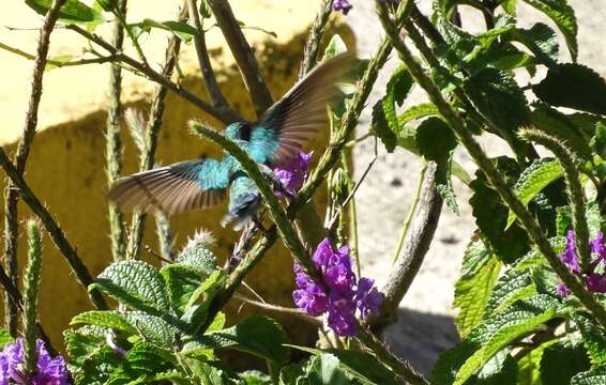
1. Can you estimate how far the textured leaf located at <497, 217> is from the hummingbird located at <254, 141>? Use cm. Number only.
11.3
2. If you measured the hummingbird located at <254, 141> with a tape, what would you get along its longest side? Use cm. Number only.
11.9
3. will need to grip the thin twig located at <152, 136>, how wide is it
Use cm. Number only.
0.5
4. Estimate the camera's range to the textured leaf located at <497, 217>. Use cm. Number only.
76.7
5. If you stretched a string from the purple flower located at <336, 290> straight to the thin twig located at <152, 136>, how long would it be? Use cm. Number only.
21.0
